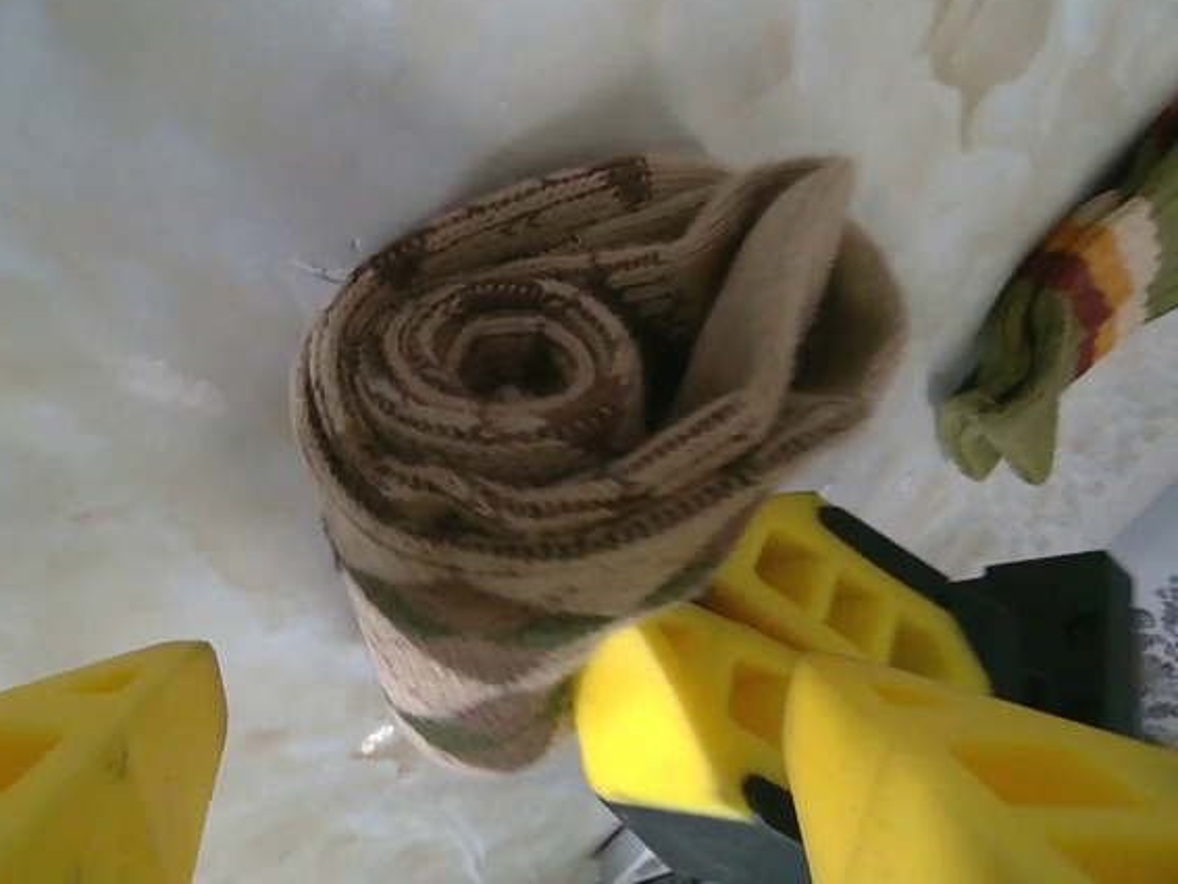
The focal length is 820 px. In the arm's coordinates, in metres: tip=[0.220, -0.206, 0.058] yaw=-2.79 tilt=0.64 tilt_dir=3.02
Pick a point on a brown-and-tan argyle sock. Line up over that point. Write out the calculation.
Brown-and-tan argyle sock: pixel (554, 450)
Going straight down, the gripper lands at: (477, 651)
Gap right in the picture ≈ 0.010 m
Gap up in the picture ≈ 0.029 m
Picture right, in the arm's axes = (cos(yaw), sin(yaw)) = (cos(-2.79), sin(-2.79)) = (-0.939, -0.344)
Picture up, in the arm's axes = (-sin(yaw), cos(yaw)) = (0.344, -0.939)
Move = gap right × picture right + gap up × picture up = 0.010 × (-0.939, -0.344) + 0.029 × (0.344, -0.939) = (0.001, -0.031) m
New position = tip + move = (0.220, -0.206) + (0.001, -0.031) = (0.221, -0.237) m
Distance to move = √(0.001² + (-0.031)²) = 0.031 m
Lined up to begin with (within 0.02 m)? 0.031 ≥ 0.02, so no
